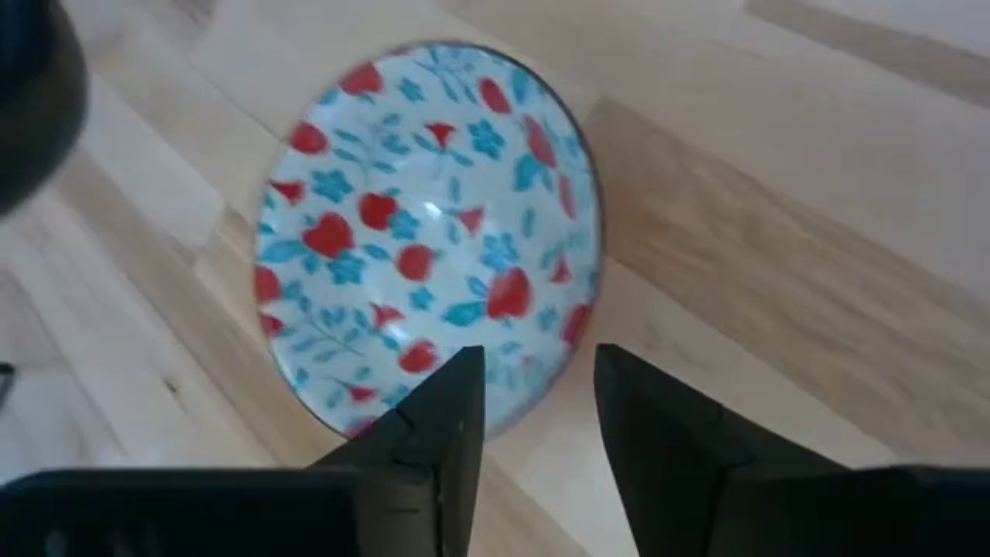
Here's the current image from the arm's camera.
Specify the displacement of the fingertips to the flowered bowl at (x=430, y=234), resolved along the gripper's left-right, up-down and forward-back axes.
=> 3.7cm left, 0.7cm up, 9.2cm forward.
